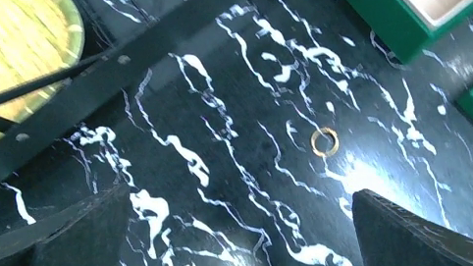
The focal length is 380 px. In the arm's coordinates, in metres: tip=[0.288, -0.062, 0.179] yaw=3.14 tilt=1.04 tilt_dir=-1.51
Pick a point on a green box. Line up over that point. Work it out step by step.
Green box: at (406, 30)
Spot straight below the gripper: (266, 209)
Gap right in the image ~ 0.107 m
Gap up in the image ~ 0.130 m
Image right, in the arm's axes = (cos(yaw), sin(yaw)) = (cos(3.14), sin(3.14)) = (-1.000, 0.002)
Image up, in the arm's axes = (-sin(yaw), cos(yaw)) = (-0.002, -1.000)
Move = gap right * image right + gap up * image up = 0.107 * (-1.000, 0.002) + 0.130 * (-0.002, -1.000) = (-0.107, -0.130) m
New position = tip + move = (0.288, -0.062) + (-0.107, -0.130) = (0.181, -0.192) m
Distance to move = sqrt((-0.107)**2 + (-0.130)**2) = 0.168 m
Lined up before moving (within 0.02 m)? 0.168 >= 0.02, so no
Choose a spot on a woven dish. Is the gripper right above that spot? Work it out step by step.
Woven dish: at (7, 26)
Spot straight below the gripper: (266, 209)
Gap right in the image ~ -0.216 m
Gap up in the image ~ 0.151 m
Image right, in the arm's axes = (cos(yaw), sin(yaw)) = (cos(3.14), sin(3.14)) = (-1.000, 0.002)
Image up, in the arm's axes = (-sin(yaw), cos(yaw)) = (-0.002, -1.000)
Move = gap right * image right + gap up * image up = -0.216 * (-1.000, 0.002) + 0.151 * (-0.002, -1.000) = (0.216, -0.151) m
New position = tip + move = (0.288, -0.062) + (0.216, -0.151) = (0.504, -0.213) m
Distance to move = sqrt(0.216**2 + (-0.151)**2) = 0.264 m
Lined up (within 0.02 m)? 0.264 >= 0.02, so no
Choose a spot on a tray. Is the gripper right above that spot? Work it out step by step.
Tray: at (107, 72)
Spot straight below the gripper: (266, 209)
Gap right in the image ~ -0.113 m
Gap up in the image ~ 0.097 m
Image right, in the arm's axes = (cos(yaw), sin(yaw)) = (cos(3.14), sin(3.14)) = (-1.000, 0.002)
Image up, in the arm's axes = (-sin(yaw), cos(yaw)) = (-0.002, -1.000)
Move = gap right * image right + gap up * image up = -0.113 * (-1.000, 0.002) + 0.097 * (-0.002, -1.000) = (0.113, -0.097) m
New position = tip + move = (0.288, -0.062) + (0.113, -0.097) = (0.401, -0.159) m
Distance to move = sqrt(0.113**2 + (-0.097)**2) = 0.149 m
Lined up (within 0.02 m)? 0.149 >= 0.02, so no
